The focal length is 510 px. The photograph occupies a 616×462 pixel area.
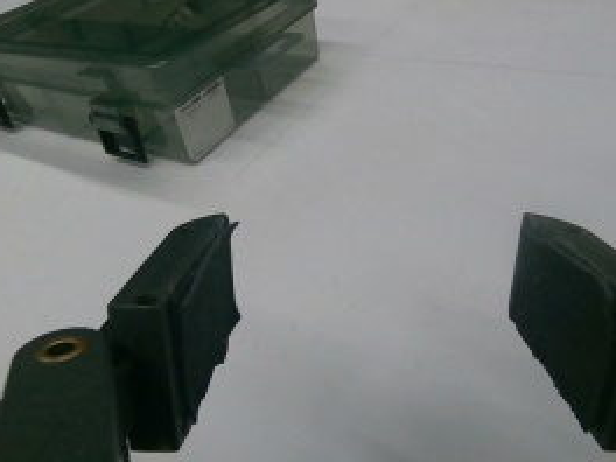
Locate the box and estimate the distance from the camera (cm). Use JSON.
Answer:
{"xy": [136, 57], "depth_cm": 23.2}

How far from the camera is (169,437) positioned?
0.075 meters

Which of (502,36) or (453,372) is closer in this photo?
(453,372)

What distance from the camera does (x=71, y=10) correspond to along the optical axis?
33.8 centimetres

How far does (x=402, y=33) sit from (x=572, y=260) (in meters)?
0.287

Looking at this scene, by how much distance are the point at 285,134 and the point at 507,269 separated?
0.447ft

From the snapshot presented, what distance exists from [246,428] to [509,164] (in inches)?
5.97

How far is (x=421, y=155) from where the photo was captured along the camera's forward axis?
0.230 metres

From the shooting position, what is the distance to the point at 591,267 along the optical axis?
0.254ft

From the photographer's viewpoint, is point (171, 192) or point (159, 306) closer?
point (159, 306)

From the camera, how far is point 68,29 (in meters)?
0.327

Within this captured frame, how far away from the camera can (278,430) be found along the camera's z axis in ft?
0.475

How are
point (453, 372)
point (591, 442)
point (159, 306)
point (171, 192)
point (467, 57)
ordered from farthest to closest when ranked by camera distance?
1. point (467, 57)
2. point (171, 192)
3. point (453, 372)
4. point (591, 442)
5. point (159, 306)

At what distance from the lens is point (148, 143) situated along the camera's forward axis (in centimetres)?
25.8

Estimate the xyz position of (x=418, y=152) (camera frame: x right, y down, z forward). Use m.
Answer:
(0.051, -0.036, 0.232)

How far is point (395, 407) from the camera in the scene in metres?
0.144

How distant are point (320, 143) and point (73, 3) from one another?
0.219 metres

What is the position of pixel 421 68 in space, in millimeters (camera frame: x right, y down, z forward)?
(66, -94, 293)
